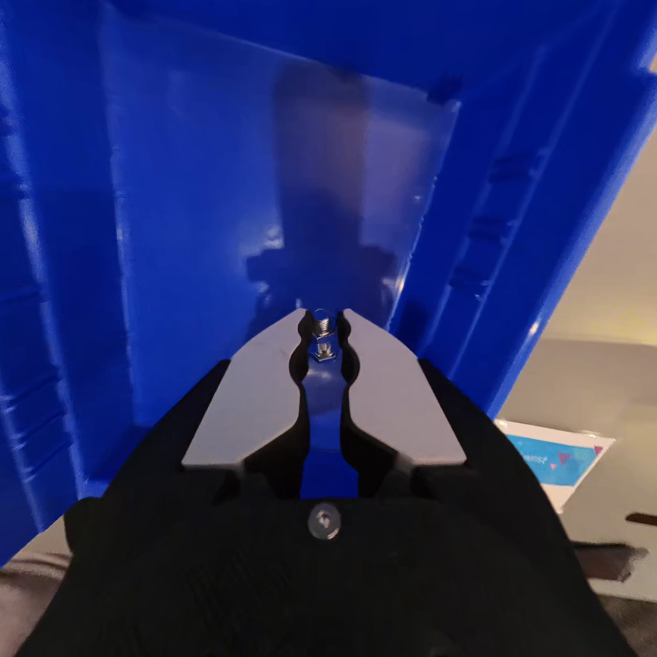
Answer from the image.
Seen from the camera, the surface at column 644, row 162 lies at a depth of 16.6 cm.
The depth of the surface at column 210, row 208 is 16.6 cm.
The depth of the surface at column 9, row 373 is 12.6 cm.
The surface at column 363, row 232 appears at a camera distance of 17.4 cm.
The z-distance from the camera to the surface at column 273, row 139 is 15.3 cm.
